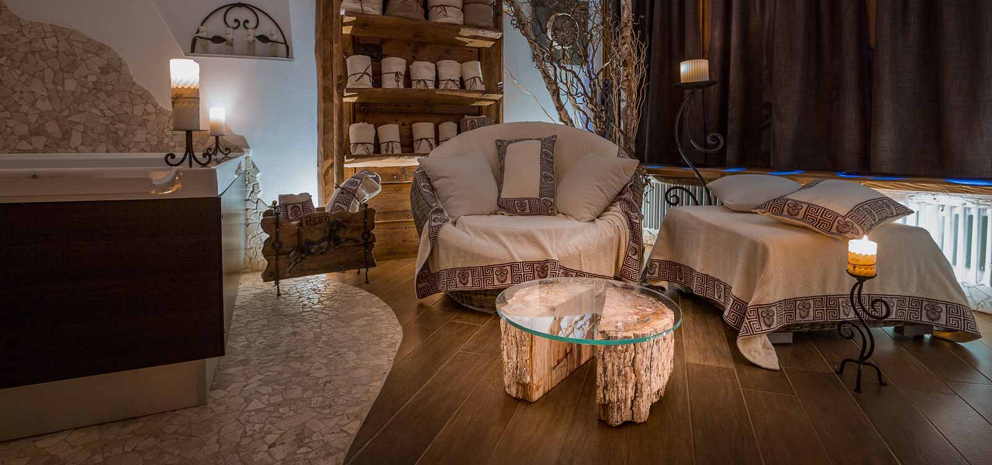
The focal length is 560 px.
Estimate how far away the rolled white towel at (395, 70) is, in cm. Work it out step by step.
Edge pixels: (393, 56), (393, 88)
Physical size ≈ 21.6 cm
Apparent size = 88 - 56 = 32 px
Depth = focal length · physical size / apparent size = 560 · 21.6 / 32 = 378.0 cm
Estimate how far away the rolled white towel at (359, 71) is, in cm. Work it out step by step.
Edge pixels: (359, 54), (359, 88)
Physical size ≈ 22.5 cm
Apparent size = 88 - 54 = 34 px
Depth = focal length · physical size / apparent size = 560 · 22.5 / 34 = 370.6 cm
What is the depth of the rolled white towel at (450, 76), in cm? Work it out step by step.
Edge pixels: (448, 59), (448, 89)
Physical size ≈ 21.2 cm
Apparent size = 89 - 59 = 30 px
Depth = focal length · physical size / apparent size = 560 · 21.2 / 30 = 395.7 cm
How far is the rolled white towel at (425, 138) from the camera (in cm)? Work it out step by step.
Edge pixels: (424, 122), (424, 154)
Physical size ≈ 23.3 cm
Apparent size = 154 - 122 = 32 px
Depth = focal length · physical size / apparent size = 560 · 23.3 / 32 = 407.8 cm
